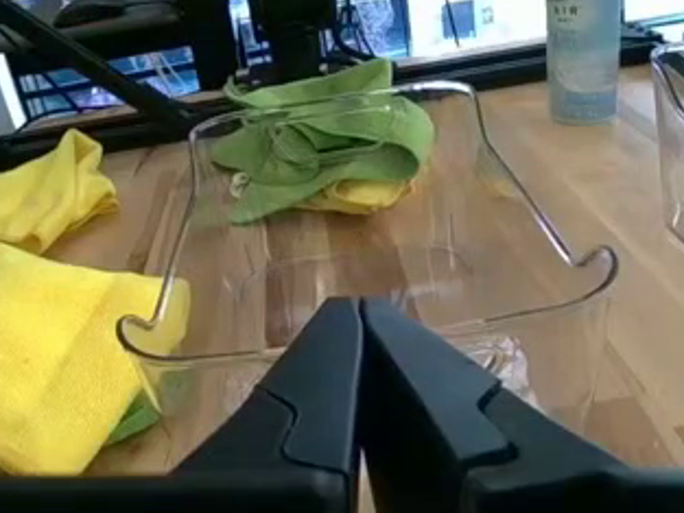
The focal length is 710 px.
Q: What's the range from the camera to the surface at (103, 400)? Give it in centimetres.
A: 33.5
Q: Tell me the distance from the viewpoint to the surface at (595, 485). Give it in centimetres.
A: 4.1
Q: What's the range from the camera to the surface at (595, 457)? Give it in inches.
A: 2.5
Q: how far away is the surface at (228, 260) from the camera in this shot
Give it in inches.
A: 19.5
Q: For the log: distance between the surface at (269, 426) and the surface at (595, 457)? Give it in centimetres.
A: 2.9
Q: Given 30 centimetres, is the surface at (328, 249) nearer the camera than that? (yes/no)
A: no
